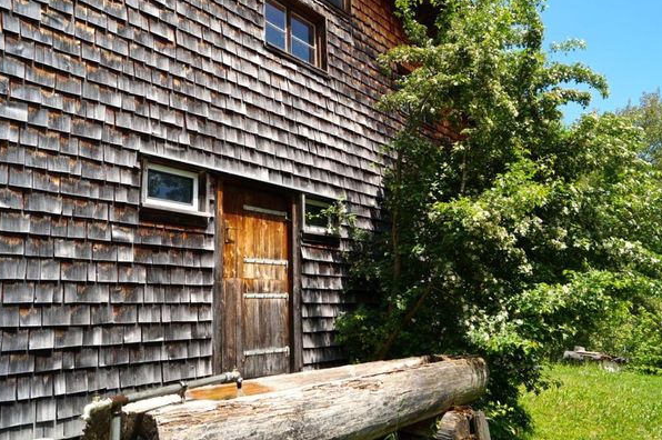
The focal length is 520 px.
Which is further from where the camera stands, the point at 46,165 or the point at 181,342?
the point at 181,342

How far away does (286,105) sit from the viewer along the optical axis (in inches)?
247

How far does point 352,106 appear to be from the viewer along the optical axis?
296 inches

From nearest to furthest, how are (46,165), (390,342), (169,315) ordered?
(46,165) < (169,315) < (390,342)

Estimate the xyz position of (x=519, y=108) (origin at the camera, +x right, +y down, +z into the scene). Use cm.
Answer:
(285, -169, 785)

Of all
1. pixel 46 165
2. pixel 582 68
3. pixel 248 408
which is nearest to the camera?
pixel 248 408

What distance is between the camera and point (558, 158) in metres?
7.82

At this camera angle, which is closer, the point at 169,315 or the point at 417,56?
the point at 169,315

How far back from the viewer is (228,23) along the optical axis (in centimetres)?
566

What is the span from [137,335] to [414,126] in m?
4.49

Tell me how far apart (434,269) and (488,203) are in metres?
0.99

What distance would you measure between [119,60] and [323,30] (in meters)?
3.49

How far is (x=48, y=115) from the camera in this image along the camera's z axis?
3.98 m

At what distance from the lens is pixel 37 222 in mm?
3825

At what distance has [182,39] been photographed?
511cm

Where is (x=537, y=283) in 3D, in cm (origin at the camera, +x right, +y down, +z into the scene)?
(247, 77, 621)

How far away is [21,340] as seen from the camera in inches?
144

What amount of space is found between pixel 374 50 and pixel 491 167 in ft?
8.85

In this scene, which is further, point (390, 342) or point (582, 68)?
point (582, 68)

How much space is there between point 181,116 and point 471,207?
318 centimetres

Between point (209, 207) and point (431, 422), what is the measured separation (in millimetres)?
2880

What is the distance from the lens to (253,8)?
239 inches

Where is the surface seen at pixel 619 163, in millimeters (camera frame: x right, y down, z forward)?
(4288, -834, 7712)
